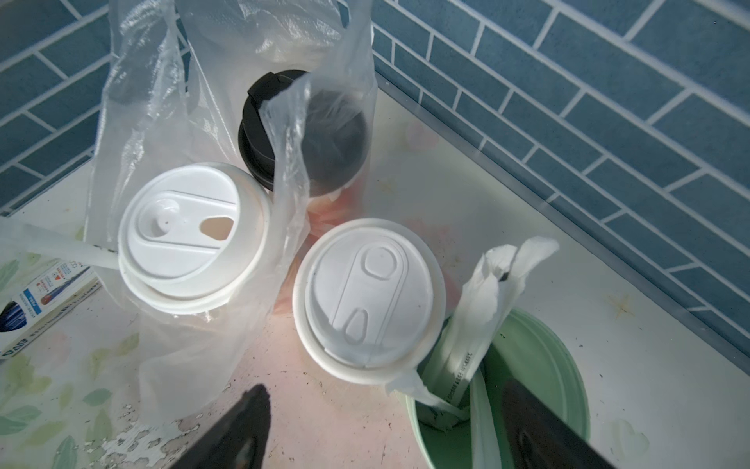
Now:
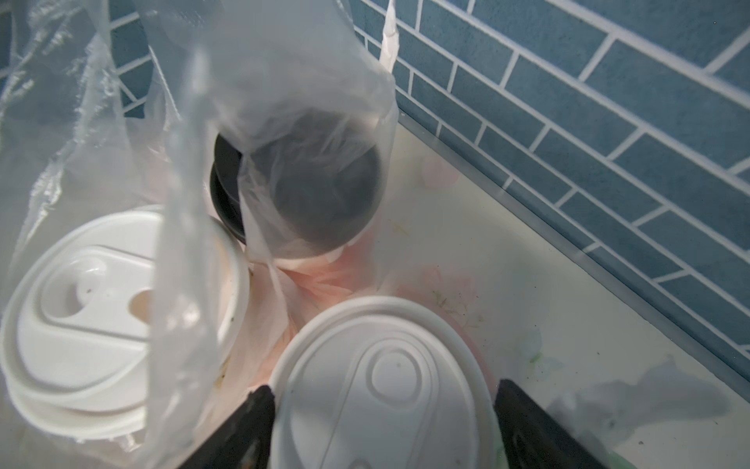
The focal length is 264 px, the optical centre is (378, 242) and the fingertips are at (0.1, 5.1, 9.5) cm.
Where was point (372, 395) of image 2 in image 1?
[365, 273]
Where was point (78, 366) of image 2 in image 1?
[173, 264]
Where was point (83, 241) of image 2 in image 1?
[159, 187]
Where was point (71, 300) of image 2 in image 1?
[156, 228]
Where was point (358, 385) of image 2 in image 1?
[356, 268]
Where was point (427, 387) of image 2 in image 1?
[400, 267]
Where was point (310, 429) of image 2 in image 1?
[327, 293]
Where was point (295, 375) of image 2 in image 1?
[315, 264]
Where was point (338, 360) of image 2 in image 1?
[342, 255]
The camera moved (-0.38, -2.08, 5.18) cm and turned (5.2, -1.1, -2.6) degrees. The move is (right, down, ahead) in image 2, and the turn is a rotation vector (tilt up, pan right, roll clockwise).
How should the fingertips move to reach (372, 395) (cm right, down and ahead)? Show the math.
In image 1: (365, 273)
Lens distortion: small
With the camera's turn undone = (365, 273) rotated by (-5.2, 1.1, 2.6) degrees = (368, 297)
Shift in y = 297 - 395 = -98 px
Pixels from centre = 297 - 242 = 55 px
Depth = (focal length · move down - pixels from centre · move ahead) / shift = (264 · (-2.08) - 55 · 5.18) / (-98) = (-549.12 - 284.9) / (-98) = -834.02 / (-98) = 8.5 cm
Right of the camera ≈ -0.2 cm
Down from the camera ≈ 4.6 cm
From the fingertips = (right, down, depth) - fingertips = (-0.2, 4.6, 8.5) - (0.1, 5.1, 9.5) = (-0.3, -0.5, -1.0) cm
Between the fingers? yes
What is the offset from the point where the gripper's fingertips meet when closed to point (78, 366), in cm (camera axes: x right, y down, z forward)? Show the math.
In image 1: (173, 264)
Lens distortion: small
With the camera's turn undone = (173, 264) rotated by (-5.2, 1.1, 2.6) degrees = (178, 279)
Shift in x = 178 - 78 = 100 px
Pixels from centre = 178 - 378 = -200 px
Depth = (focal length · move right - pixels from centre · move ahead) / shift = (264 · (-0.38) - (-200) · 5.18) / 100 = (-100.32 - (-1036)) / 100 = 935.68 / 100 = 9.4 cm
Right of the camera ≈ -10.7 cm
Down from the camera ≈ 4.1 cm
From the fingertips = (right, down, depth) - fingertips = (-10.7, 4.1, 9.4) - (0.1, 5.1, 9.5) = (-10.8, -1.0, -0.1) cm
Between the fingers? no
